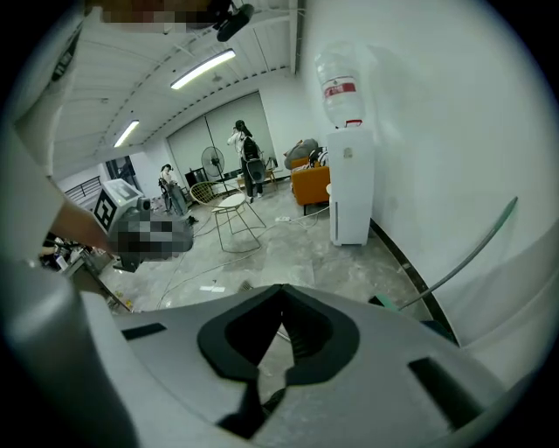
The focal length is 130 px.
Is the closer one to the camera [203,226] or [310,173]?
[310,173]

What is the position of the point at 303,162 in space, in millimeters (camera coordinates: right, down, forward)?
(490, -1242, 2673)

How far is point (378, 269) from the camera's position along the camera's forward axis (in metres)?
0.752

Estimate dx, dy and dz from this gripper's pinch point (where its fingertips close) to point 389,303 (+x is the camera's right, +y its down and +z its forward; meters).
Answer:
(0.550, 0.356, 0.378)

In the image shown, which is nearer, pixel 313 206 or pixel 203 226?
pixel 313 206

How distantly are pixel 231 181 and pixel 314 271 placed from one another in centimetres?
378.2

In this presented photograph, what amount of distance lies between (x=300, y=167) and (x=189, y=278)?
96.78 inches

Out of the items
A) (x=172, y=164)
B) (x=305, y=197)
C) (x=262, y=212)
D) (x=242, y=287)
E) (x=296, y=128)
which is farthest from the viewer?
(x=172, y=164)

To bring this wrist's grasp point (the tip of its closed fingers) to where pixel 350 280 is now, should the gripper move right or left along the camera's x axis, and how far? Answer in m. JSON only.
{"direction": "right", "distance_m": 0.460}

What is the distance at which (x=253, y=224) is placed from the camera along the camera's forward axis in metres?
1.743

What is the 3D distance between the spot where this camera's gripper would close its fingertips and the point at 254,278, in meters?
0.967

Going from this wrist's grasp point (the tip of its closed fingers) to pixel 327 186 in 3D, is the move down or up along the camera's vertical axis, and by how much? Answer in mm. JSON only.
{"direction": "up", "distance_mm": 320}

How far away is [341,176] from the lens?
76.8cm

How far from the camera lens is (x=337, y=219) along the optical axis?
93.2 centimetres

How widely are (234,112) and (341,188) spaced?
3806 mm

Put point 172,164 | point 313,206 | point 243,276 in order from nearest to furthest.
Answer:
point 243,276, point 313,206, point 172,164

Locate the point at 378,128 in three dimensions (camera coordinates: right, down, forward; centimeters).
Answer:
(66.2, -62.4, 66.7)

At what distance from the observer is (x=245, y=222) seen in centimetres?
184.2

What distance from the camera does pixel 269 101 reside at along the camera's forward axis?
2.644 m

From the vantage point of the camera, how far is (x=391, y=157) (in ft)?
2.104

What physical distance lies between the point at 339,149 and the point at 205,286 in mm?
1422

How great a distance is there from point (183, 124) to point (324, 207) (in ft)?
15.244

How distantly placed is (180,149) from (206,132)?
115.8 centimetres

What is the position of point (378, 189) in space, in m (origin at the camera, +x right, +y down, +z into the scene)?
(0.771, -0.246, 0.893)

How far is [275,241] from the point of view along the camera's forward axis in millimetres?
1312

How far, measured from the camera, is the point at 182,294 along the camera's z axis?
932mm

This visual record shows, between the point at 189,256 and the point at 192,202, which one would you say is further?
the point at 192,202
